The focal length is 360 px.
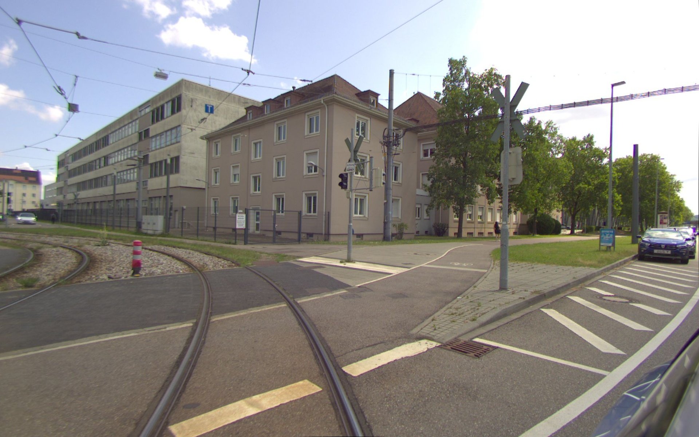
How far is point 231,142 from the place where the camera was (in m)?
36.1

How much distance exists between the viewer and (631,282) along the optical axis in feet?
31.5

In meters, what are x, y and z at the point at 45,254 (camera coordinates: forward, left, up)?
(13.05, 10.80, -1.38)

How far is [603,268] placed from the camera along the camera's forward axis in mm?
11440

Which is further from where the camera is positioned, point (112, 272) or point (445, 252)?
point (445, 252)

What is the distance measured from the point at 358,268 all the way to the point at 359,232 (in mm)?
17164

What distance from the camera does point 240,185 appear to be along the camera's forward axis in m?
34.5

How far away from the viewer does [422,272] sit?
10147mm

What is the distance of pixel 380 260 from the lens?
12662 millimetres

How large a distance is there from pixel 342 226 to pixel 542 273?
1740cm

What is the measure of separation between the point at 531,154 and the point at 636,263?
23.4 metres

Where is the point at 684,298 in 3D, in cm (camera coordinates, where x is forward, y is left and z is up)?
(763, -717, -170)

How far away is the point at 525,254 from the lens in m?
15.7

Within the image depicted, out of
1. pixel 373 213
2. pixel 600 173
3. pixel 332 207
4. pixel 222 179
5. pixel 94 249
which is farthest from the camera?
pixel 600 173

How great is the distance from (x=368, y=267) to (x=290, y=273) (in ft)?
8.25

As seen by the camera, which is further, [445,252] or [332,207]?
[332,207]

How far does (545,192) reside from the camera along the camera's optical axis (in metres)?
44.6

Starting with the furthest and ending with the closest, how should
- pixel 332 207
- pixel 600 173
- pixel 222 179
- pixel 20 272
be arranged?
pixel 600 173, pixel 222 179, pixel 332 207, pixel 20 272

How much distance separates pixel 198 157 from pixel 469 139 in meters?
33.2

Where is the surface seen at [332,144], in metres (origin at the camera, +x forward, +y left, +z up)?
(25.96, 0.85, 4.85)

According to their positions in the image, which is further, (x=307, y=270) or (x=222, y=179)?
(x=222, y=179)

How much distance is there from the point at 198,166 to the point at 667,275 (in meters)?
46.0

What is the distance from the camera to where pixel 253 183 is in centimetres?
3346
